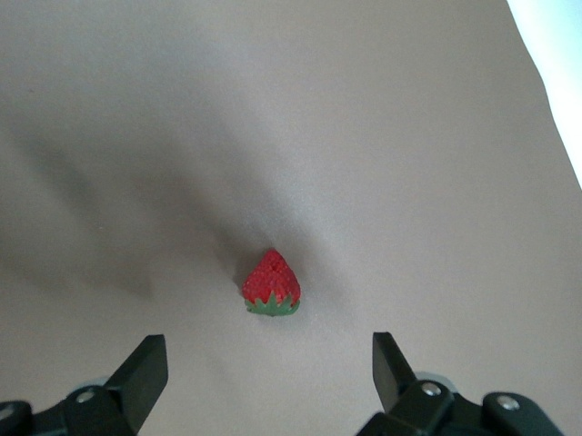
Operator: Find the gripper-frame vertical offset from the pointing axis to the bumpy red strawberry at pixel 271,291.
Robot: up: 2.2 cm
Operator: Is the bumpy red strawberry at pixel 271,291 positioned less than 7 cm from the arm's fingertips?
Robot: yes
